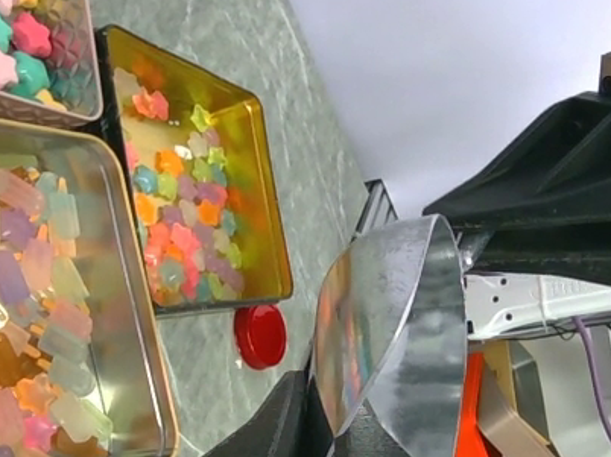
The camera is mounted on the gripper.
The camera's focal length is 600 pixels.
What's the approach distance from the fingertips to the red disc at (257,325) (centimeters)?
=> 23.7
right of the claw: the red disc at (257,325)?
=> no
